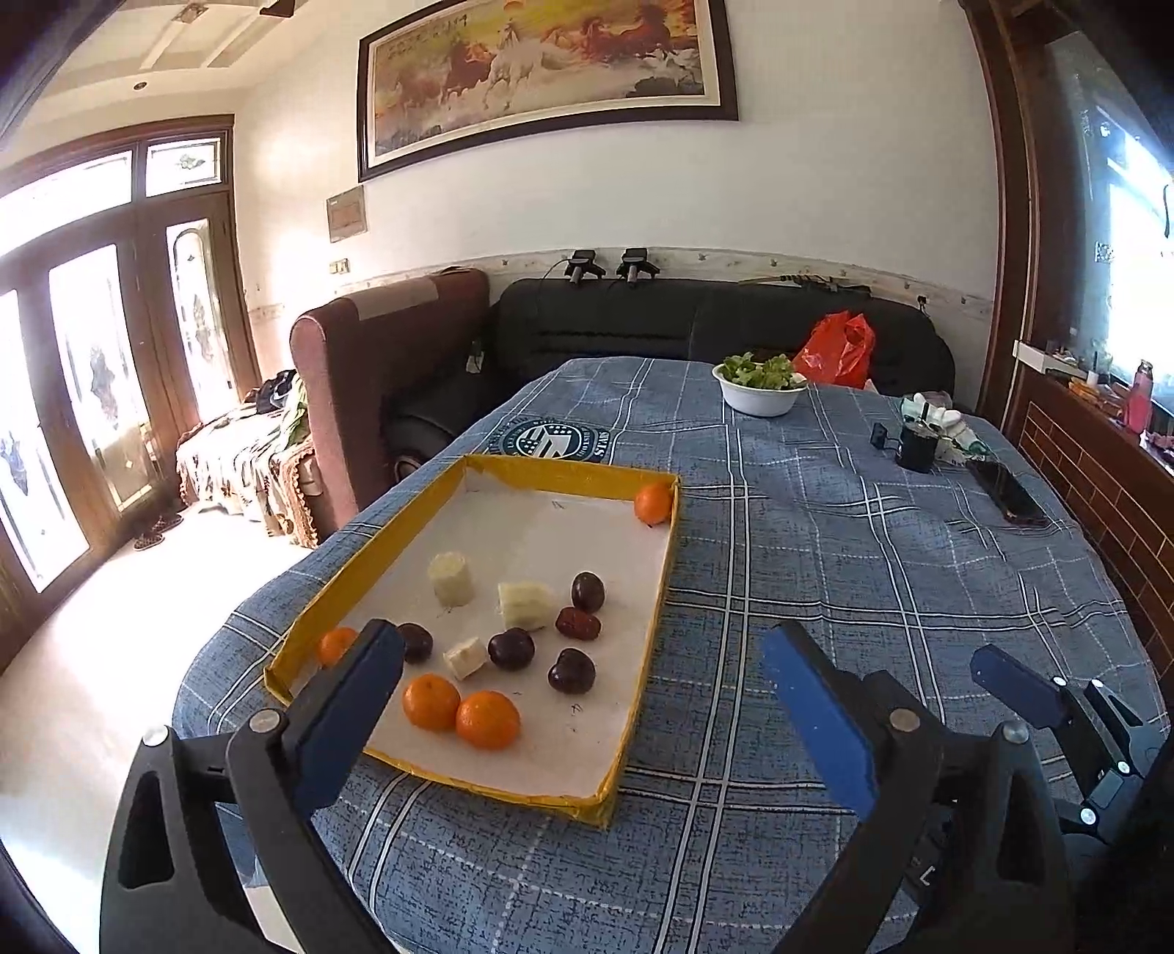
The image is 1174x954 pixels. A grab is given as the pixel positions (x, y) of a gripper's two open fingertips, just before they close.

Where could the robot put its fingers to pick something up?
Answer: [[448, 756], [479, 688]]

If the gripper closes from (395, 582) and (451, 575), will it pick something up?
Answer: No

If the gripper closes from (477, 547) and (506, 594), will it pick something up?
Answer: No

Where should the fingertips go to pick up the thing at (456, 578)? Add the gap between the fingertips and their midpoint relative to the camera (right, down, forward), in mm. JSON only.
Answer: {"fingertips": [[421, 595], [484, 578]], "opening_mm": 52, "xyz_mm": [-104, 73, 338]}

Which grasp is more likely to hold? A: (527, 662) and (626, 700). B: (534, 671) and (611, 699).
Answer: B

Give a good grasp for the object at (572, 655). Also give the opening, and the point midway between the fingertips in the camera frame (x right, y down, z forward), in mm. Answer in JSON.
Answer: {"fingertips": [[531, 684], [611, 679]], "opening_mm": 50, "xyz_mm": [-8, 117, 265]}

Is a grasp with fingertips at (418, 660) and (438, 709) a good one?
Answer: No

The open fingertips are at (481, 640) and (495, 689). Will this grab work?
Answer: Yes

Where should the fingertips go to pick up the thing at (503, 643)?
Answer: [[438, 669], [545, 651]]

